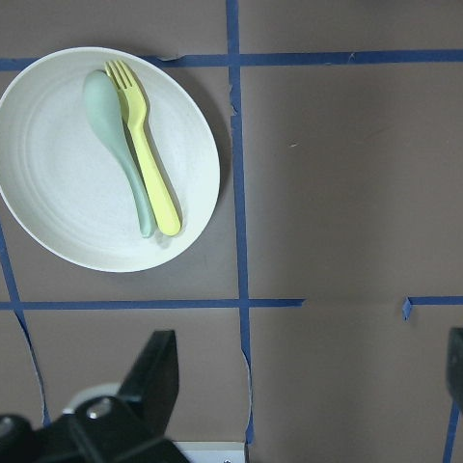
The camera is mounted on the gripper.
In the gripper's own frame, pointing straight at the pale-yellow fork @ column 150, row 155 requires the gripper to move up.
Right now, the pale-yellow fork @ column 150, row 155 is 29.7 cm from the gripper tips.
